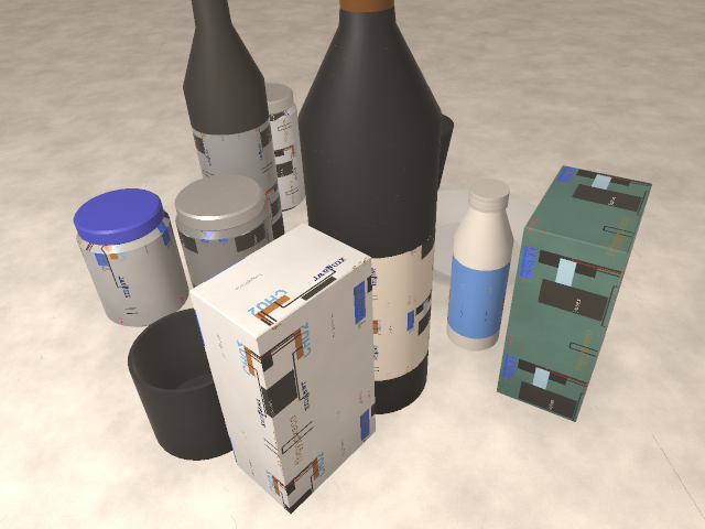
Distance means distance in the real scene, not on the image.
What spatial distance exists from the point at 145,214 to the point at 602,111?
72.5cm

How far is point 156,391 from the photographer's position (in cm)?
38.8

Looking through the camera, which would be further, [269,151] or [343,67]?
[269,151]

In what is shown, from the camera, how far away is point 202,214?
493 millimetres

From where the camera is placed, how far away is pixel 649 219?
0.66 m

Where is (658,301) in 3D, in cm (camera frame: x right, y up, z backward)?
(29.2, -3.5, -55.2)

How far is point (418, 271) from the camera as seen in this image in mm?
387

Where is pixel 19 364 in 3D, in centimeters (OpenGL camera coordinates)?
(-30.0, -9.0, -52.0)

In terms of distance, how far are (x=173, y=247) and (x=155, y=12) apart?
4.026ft

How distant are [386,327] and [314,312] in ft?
0.31

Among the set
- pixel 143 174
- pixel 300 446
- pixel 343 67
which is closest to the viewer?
pixel 343 67

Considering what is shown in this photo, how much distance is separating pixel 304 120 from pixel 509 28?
110.7 centimetres

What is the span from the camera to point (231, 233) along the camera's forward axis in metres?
0.50

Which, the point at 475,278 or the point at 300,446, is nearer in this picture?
the point at 300,446

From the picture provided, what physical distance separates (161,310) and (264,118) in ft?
0.68

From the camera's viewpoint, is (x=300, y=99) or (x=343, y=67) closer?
(x=343, y=67)

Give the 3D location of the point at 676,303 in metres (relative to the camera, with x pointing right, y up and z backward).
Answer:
(0.308, -0.037, -0.549)

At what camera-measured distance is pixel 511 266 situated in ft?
1.96

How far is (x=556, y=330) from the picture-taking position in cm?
40.6

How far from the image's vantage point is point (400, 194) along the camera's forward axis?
34.1 cm

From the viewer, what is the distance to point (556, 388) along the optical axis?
43.6 centimetres

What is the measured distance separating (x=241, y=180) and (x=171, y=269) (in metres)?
0.11

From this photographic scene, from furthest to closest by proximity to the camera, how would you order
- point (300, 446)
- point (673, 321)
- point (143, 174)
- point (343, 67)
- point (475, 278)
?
point (143, 174) → point (673, 321) → point (475, 278) → point (300, 446) → point (343, 67)
